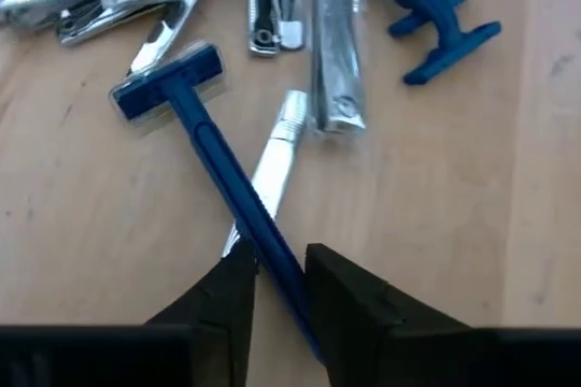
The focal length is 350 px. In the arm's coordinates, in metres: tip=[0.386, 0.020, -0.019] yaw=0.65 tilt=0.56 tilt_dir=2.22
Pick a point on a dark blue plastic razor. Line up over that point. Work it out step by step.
Dark blue plastic razor: pixel (201, 133)
Where the gripper would land: (277, 254)
Gap right in the image ≈ -0.023 m
Gap up in the image ≈ 0.033 m
Image right, in the arm's axes = (cos(yaw), sin(yaw)) = (cos(0.65), sin(0.65)) = (0.796, 0.605)
Image up, in the arm's axes = (-sin(yaw), cos(yaw)) = (-0.605, 0.796)
Move = gap right × image right + gap up × image up = -0.023 × (0.796, 0.605) + 0.033 × (-0.605, 0.796) = (-0.038, 0.012) m
New position = tip + move = (0.386, 0.020) + (-0.038, 0.012) = (0.348, 0.032) m
Distance to move = √((-0.038)² + 0.012²) = 0.040 m
Lined up already (within 0.02 m)? 0.040 ≥ 0.02, so no
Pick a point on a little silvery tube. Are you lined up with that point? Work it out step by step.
Little silvery tube: pixel (269, 173)
Where the gripper would land: (277, 254)
Gap right in the image ≈ -0.003 m
Gap up in the image ≈ 0.022 m
Image right, in the arm's axes = (cos(yaw), sin(yaw)) = (cos(0.65), sin(0.65)) = (0.796, 0.605)
Image up, in the arm's axes = (-sin(yaw), cos(yaw)) = (-0.605, 0.796)
Move = gap right × image right + gap up × image up = -0.003 × (0.796, 0.605) + 0.022 × (-0.605, 0.796) = (-0.016, 0.016) m
New position = tip + move = (0.386, 0.020) + (-0.016, 0.016) = (0.370, 0.036) m
Distance to move = √((-0.016)² + 0.016²) = 0.023 m
Lined up (within 0.02 m)? 0.023 ≥ 0.02, so no
